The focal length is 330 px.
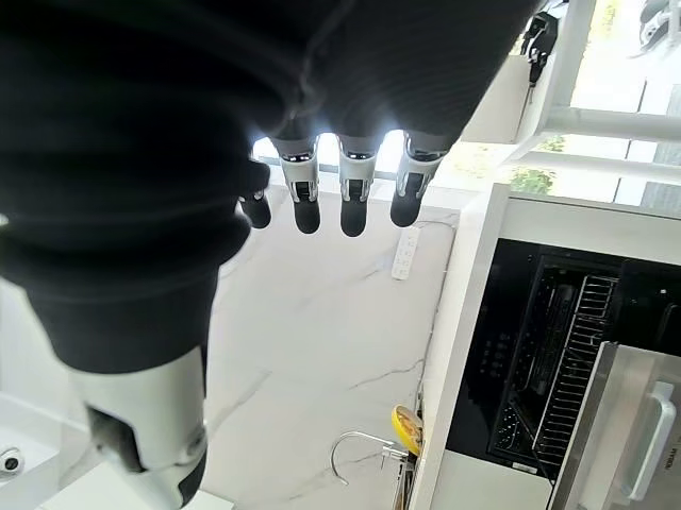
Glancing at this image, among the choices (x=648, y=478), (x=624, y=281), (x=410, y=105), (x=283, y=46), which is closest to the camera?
(x=283, y=46)

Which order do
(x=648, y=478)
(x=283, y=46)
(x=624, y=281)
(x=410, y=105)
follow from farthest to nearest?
(x=624, y=281) → (x=648, y=478) → (x=410, y=105) → (x=283, y=46)

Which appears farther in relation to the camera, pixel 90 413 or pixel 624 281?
pixel 624 281

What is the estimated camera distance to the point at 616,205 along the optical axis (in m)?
0.756

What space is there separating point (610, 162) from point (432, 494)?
110.2 centimetres

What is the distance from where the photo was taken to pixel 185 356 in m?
0.062

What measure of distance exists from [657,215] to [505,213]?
306 mm

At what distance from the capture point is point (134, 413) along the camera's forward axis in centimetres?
6.1

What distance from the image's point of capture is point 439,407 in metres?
0.840

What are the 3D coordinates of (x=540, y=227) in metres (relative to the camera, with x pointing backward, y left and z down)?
(-0.786, -0.502, -0.105)

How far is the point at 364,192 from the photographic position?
6.49 inches

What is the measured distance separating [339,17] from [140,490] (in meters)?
0.103

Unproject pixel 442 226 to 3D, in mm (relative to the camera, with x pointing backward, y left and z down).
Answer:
(-1312, -458, -180)

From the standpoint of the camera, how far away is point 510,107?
0.870 metres

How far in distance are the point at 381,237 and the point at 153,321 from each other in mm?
1361

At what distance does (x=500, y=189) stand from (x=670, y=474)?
0.580 meters

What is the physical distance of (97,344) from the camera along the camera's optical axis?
5.3 centimetres

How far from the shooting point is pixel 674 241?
72.2 centimetres

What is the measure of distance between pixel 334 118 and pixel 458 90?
0.082 ft

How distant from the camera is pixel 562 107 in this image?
2.341ft

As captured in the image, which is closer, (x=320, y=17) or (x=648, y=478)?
(x=320, y=17)

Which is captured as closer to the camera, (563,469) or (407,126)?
(407,126)

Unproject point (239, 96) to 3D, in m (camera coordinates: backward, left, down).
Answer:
(-0.048, 0.012, -0.025)
